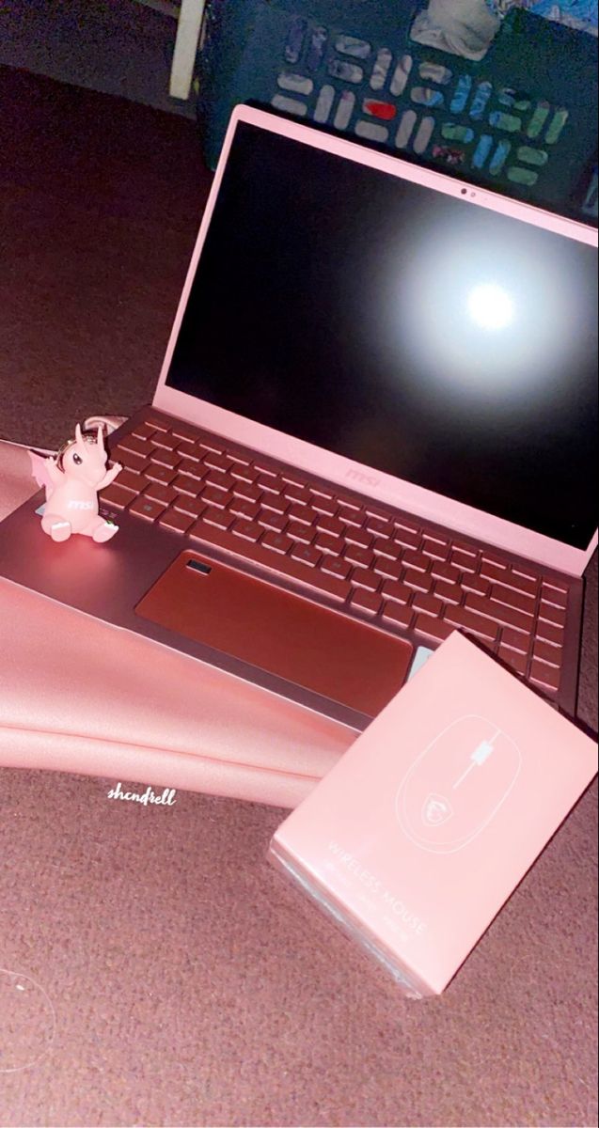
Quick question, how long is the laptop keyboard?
269 mm

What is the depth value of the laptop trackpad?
577 mm

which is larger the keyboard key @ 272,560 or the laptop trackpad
the laptop trackpad

